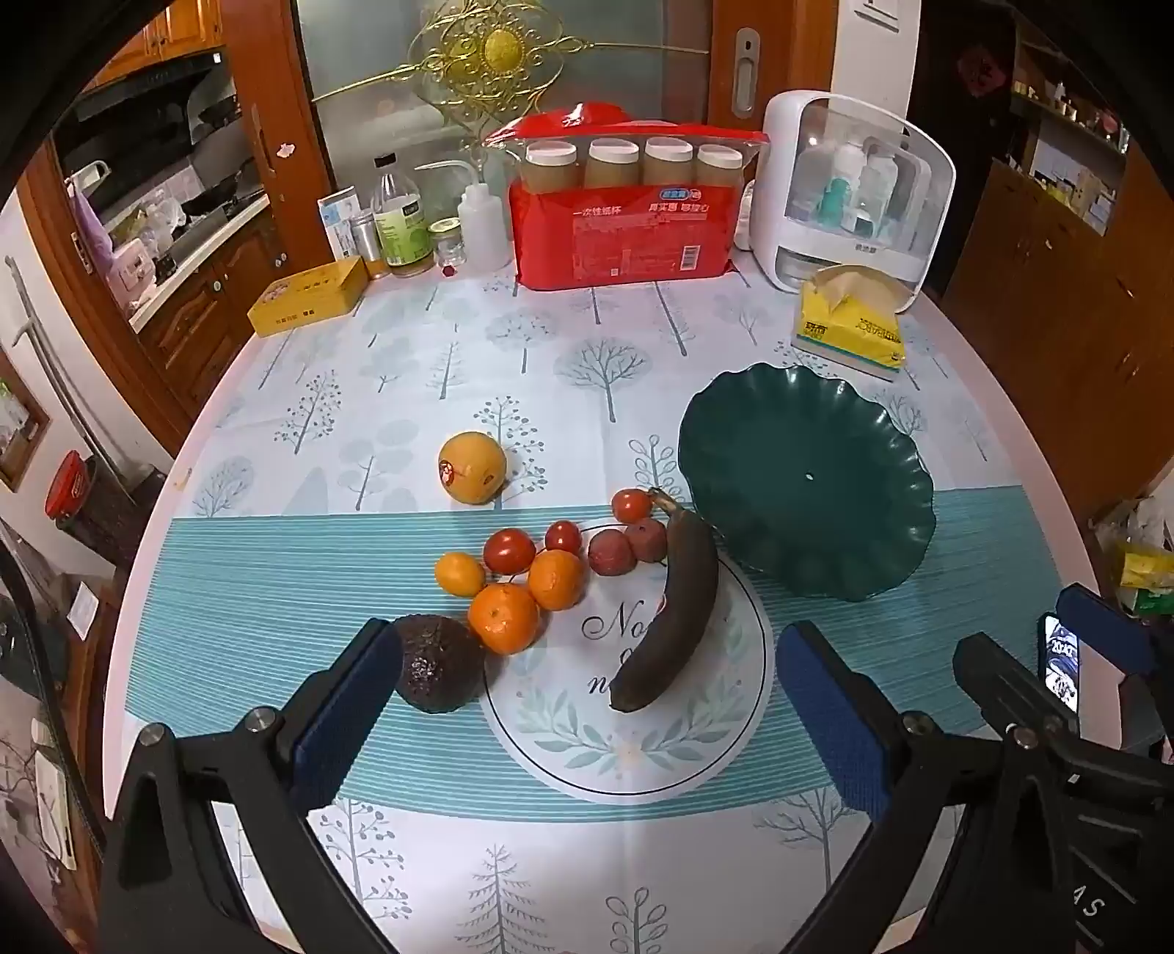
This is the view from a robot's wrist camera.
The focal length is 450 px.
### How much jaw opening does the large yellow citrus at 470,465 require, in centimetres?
5.0 cm

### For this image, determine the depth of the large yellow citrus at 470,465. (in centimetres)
31.5 cm

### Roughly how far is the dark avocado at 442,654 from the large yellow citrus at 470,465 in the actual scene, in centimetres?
13.8 cm

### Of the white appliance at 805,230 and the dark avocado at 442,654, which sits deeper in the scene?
the white appliance

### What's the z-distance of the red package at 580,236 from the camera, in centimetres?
44.6 cm

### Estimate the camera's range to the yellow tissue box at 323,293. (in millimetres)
494 mm

